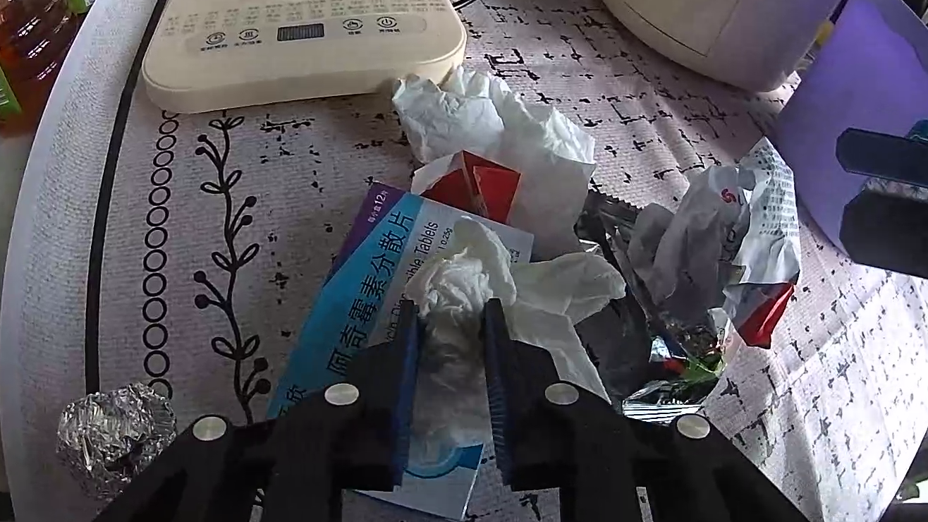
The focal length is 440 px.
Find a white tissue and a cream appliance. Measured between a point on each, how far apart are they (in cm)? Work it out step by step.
White tissue: at (477, 113), depth ≈ 19.0 cm
Cream appliance: at (328, 5), depth ≈ 21.3 cm
Offset across the image ≈ 10.4 cm
Depth offset = 21.3 - 19.0 = 2.3 cm
Distance = √(offset across the image² + depth offset²) = √(10.4² + 2.3²) = 10.7 cm
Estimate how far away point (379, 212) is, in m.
0.151
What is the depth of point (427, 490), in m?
0.102
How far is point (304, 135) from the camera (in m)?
0.195
